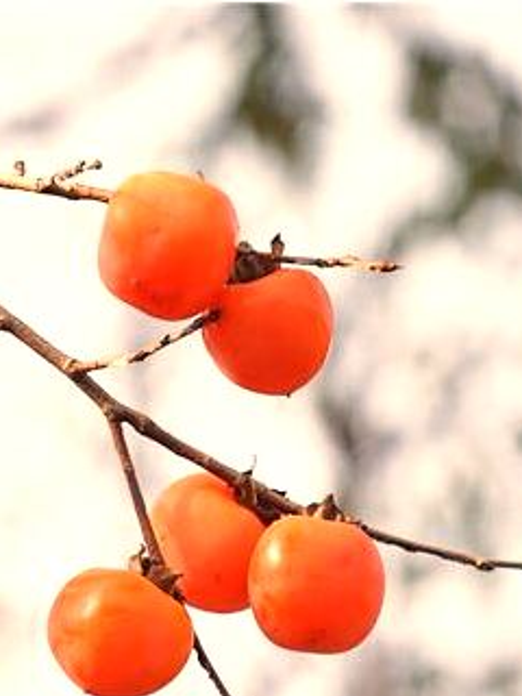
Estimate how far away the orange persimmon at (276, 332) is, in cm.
260.7
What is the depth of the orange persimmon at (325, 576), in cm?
261.0
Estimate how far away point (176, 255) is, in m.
2.579
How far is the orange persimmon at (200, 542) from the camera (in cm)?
264.4
